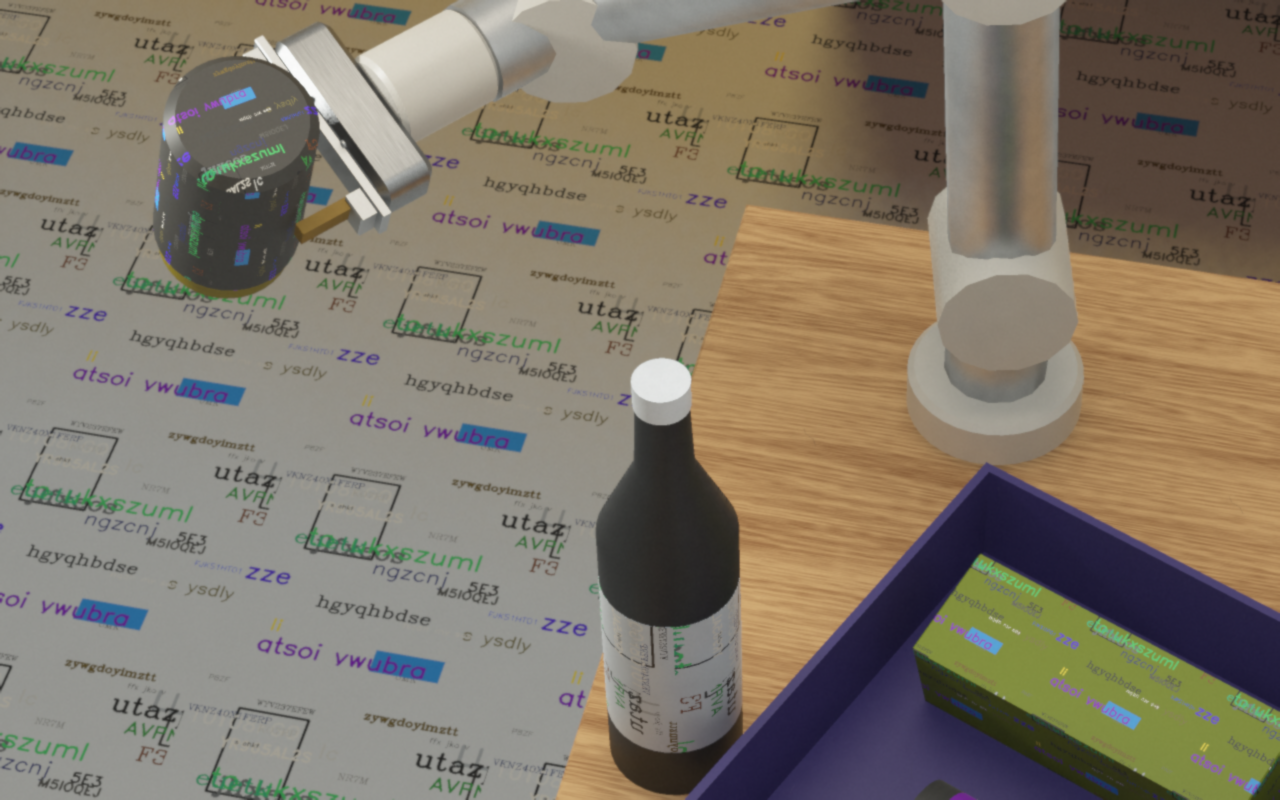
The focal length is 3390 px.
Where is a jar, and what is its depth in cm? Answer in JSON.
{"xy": [233, 175], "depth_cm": 185.1}
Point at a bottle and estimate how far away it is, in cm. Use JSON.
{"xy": [669, 598], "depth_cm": 176.8}
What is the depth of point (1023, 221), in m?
1.931
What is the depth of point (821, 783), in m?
1.895
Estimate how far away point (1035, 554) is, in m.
1.974
